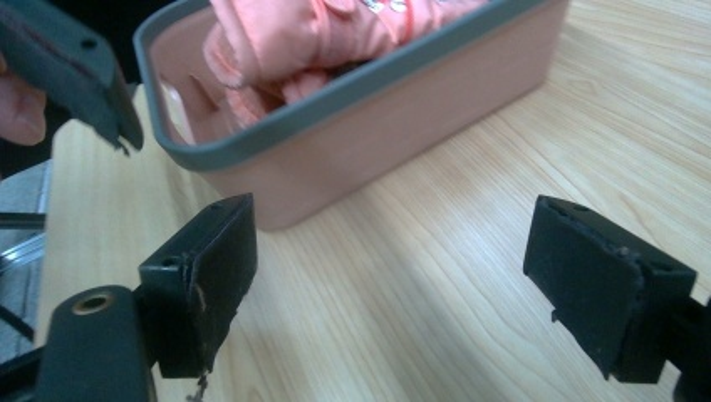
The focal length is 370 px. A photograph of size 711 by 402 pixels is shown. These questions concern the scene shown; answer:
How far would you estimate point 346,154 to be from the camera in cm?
21.2

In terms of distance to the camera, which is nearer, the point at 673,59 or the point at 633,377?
the point at 633,377

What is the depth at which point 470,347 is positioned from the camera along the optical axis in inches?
6.87

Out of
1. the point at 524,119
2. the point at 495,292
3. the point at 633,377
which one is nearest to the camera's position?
the point at 633,377

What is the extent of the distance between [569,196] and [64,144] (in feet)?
1.465

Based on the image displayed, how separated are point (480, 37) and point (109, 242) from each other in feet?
0.943

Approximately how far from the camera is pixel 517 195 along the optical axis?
21.7 cm

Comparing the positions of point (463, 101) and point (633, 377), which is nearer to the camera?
point (633, 377)

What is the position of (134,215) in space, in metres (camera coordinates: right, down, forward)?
(-0.171, 0.012, 0.282)

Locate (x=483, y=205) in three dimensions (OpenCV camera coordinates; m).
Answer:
(0.077, 0.003, 0.218)

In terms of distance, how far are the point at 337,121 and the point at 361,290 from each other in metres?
0.093

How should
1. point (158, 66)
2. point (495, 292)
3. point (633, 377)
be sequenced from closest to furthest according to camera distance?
point (633, 377) < point (495, 292) < point (158, 66)

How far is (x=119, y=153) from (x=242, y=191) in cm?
21.1

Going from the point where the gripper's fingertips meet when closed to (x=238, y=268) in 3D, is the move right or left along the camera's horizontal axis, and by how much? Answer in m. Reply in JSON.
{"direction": "left", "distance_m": 0.035}

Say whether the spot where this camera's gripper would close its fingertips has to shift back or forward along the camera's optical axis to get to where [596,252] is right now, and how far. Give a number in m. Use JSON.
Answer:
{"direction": "back", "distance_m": 0.043}

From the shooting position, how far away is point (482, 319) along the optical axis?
0.593ft

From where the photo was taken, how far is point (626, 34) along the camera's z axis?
275mm

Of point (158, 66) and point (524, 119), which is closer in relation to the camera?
point (524, 119)

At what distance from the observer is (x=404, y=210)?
8.99 inches

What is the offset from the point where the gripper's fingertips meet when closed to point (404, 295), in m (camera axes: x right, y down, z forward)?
(0.018, 0.045, 0.084)

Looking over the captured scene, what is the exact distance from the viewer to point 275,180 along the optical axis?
0.651 feet

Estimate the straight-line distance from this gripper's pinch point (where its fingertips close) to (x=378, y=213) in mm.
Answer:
119

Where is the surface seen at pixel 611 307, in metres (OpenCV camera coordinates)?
(0.047, 0.020, 0.066)

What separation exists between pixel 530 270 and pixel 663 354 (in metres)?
0.028

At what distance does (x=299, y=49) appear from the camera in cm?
17.7

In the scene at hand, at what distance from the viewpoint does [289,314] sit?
205mm

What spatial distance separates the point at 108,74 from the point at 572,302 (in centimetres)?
10.7
